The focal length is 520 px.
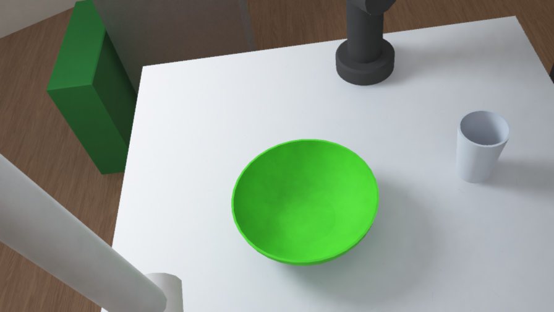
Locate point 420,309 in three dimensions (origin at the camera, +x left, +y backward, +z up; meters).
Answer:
(-0.177, -0.638, -0.190)

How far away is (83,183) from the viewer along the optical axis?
1.91 meters

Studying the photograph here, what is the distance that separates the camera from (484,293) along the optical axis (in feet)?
2.10

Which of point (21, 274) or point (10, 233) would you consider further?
point (21, 274)

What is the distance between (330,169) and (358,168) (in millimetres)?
48

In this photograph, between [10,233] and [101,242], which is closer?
[10,233]

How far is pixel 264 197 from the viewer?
75.6 centimetres

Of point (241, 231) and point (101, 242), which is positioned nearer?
point (101, 242)

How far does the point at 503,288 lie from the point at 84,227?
50.9 cm

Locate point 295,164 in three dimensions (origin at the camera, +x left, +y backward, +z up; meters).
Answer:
(-0.028, -0.771, -0.013)

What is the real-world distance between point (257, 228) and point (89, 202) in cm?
130.2

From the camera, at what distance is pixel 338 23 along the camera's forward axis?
90.41 inches

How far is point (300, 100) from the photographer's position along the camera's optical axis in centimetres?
89.0

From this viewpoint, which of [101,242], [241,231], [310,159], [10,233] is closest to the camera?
[10,233]

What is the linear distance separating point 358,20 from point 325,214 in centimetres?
31.0

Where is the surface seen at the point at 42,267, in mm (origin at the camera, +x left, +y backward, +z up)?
(166, -366, -79)

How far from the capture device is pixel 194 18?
165.9 centimetres

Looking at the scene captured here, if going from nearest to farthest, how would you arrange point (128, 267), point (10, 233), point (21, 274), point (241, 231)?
point (10, 233)
point (128, 267)
point (241, 231)
point (21, 274)

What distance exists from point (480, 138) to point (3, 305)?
1.55m

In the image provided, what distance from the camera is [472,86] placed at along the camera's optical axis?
85.9 cm

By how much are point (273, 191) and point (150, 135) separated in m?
0.26

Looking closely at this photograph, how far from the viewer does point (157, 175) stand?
2.716ft

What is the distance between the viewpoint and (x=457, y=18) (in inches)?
87.07
